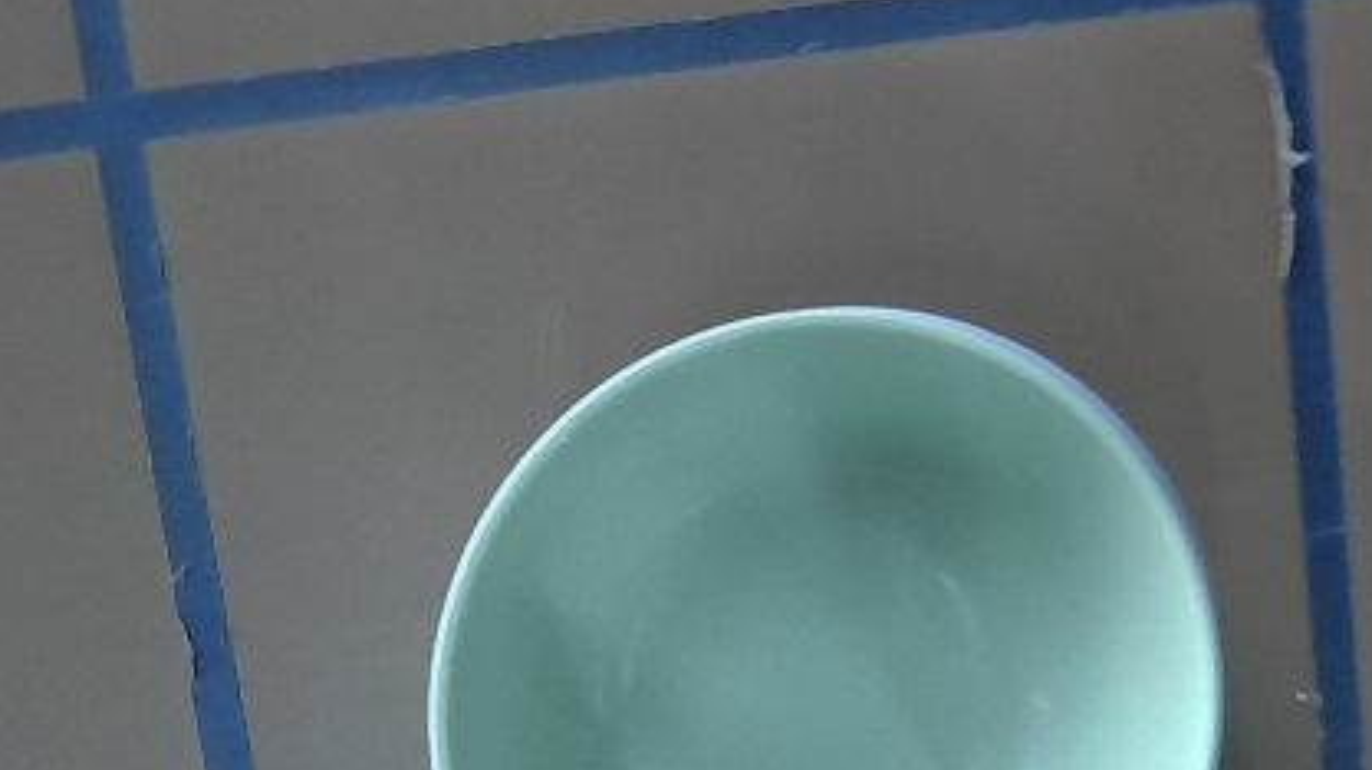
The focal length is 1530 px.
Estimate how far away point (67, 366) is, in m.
0.320
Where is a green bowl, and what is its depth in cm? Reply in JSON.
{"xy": [830, 649], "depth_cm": 31.9}
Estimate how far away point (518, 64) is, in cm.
31.5
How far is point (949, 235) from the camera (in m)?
0.321
